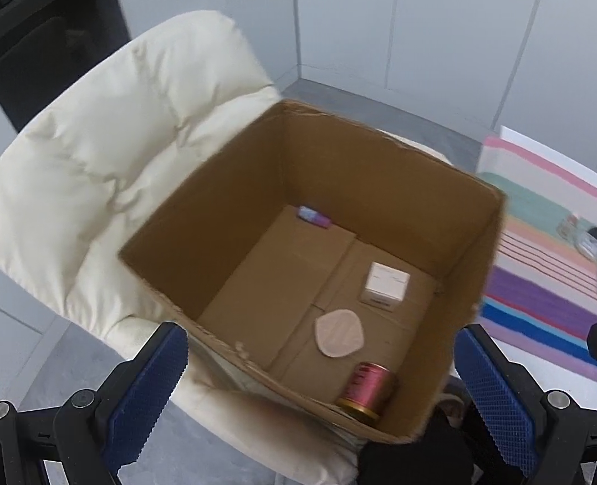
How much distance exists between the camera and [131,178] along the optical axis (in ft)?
1.469

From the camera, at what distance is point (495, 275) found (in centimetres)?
44.4

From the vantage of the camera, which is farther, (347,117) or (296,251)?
(347,117)

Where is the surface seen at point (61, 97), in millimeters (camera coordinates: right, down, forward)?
(-321, -188, 344)

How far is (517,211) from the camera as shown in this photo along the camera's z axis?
498 millimetres

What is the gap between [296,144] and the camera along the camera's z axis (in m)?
0.447

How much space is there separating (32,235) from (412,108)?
1358 millimetres

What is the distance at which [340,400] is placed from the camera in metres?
0.381

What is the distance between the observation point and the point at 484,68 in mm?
947

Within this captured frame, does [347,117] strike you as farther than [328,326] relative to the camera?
Yes

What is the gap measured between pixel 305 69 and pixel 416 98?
1.750 ft

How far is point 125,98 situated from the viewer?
40.4cm

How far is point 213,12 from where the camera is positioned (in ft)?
1.500

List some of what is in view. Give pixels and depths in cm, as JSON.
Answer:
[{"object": "red-and-gold cylinder", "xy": [367, 388], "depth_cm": 37.3}, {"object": "small purple tube", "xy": [314, 216], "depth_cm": 53.8}, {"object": "cream padded chair", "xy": [101, 169], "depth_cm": 40.0}, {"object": "pale pink square box", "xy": [386, 282], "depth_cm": 43.6}, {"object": "open cardboard box", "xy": [223, 191], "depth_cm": 39.3}, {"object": "beige oval puff", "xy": [339, 332], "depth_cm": 44.2}]

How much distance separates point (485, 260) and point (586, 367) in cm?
30.8

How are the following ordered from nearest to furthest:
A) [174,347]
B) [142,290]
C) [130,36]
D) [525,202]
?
1. [174,347]
2. [142,290]
3. [525,202]
4. [130,36]

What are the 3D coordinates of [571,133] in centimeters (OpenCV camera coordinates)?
(98.5, -39.2, 89.6)

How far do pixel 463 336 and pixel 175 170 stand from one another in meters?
0.494
